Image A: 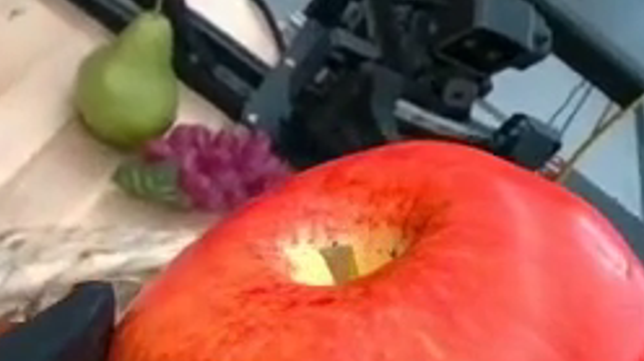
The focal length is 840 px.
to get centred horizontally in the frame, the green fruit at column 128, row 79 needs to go right.
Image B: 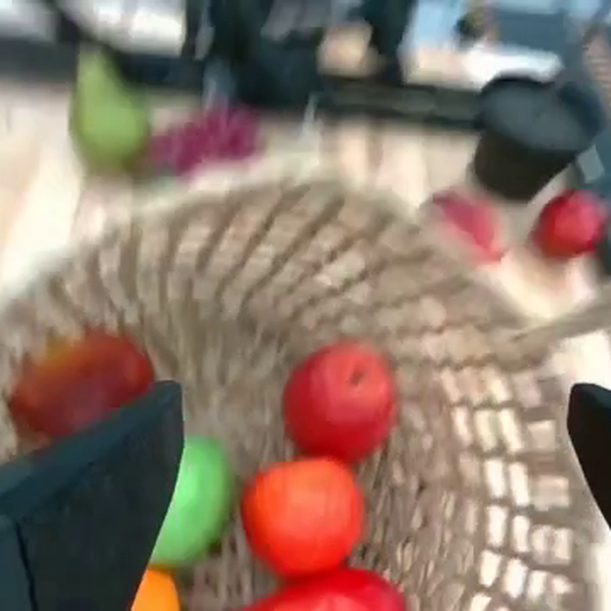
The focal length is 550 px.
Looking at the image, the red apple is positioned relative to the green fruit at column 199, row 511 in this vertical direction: up.
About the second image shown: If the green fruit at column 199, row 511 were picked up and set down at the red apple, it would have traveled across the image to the right.
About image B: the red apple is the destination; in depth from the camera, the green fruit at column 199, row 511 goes farther
